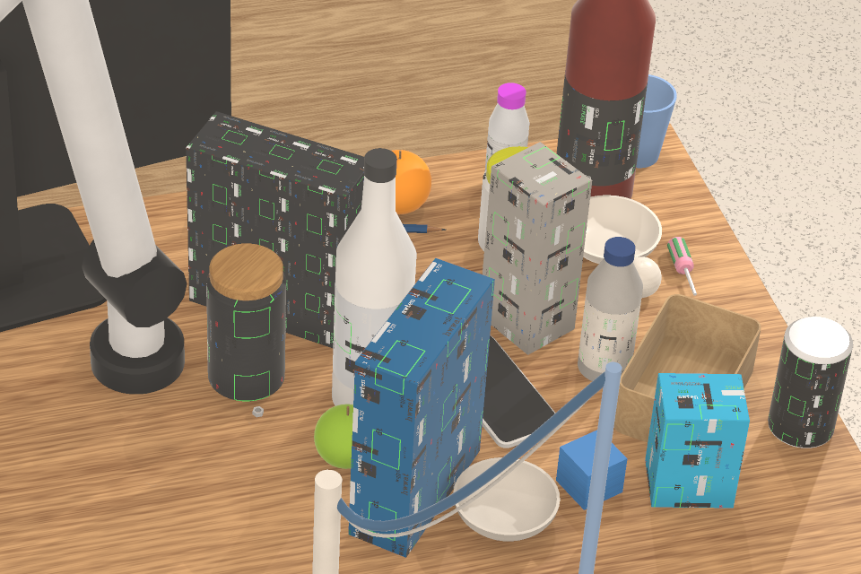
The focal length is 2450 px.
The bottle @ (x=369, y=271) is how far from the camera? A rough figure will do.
228 cm

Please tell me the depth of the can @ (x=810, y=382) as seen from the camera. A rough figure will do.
235 cm

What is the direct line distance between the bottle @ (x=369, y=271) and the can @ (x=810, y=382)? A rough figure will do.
44 cm

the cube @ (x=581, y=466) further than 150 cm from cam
Yes

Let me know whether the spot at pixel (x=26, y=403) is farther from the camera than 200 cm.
Yes

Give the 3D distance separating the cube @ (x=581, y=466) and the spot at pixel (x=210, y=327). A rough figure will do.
38 cm

